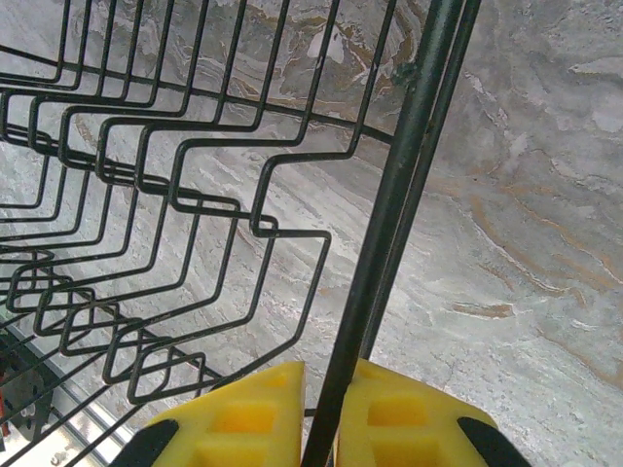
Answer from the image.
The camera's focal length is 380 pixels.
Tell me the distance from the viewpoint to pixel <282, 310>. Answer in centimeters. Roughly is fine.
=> 21 cm
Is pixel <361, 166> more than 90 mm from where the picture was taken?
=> yes
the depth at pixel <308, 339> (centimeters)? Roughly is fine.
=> 21 cm
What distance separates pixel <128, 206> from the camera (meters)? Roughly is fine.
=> 0.27 m
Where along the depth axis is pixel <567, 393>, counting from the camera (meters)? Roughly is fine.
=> 0.15 m
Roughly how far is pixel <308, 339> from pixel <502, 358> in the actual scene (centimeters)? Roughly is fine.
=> 10 cm
